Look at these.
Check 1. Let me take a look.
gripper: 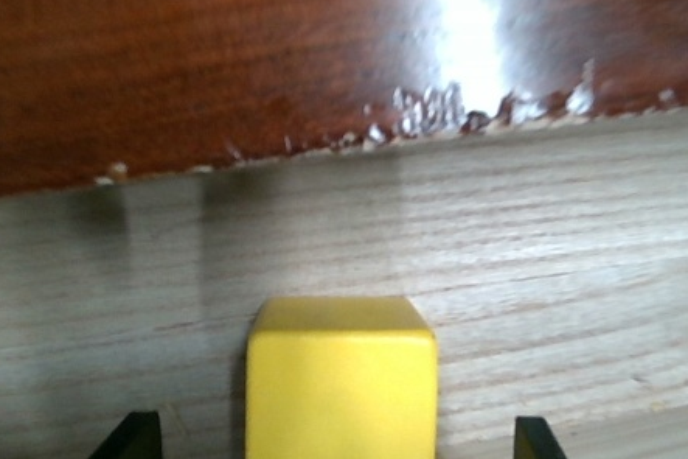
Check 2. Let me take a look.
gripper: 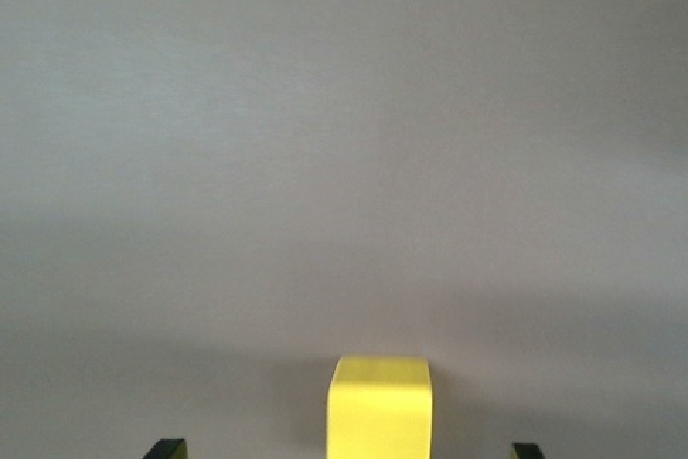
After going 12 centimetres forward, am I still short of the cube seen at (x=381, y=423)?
Nope.
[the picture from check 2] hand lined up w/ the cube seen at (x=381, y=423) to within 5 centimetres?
Yep.
